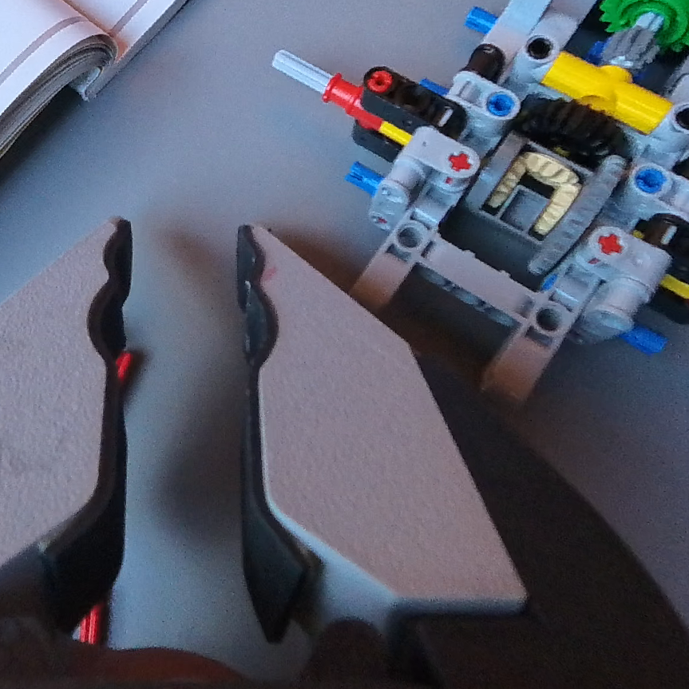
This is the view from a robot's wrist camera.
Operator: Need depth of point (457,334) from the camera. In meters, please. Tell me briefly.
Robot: The depth of point (457,334) is 0.16 meters.
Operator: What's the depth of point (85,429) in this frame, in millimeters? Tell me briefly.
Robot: Point (85,429) lies at roughly 77 millimeters from the camera.
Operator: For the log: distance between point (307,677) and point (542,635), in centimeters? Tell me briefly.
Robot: Measured in 3D, the distance from point (307,677) to point (542,635) is 2 centimeters.
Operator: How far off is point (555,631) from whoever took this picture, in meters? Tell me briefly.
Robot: Point (555,631) is at a depth of 0.07 meters.
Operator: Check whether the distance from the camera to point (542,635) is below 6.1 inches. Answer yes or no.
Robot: yes
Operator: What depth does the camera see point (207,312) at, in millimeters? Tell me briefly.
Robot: Measured from the camera, point (207,312) is 152 millimeters away.
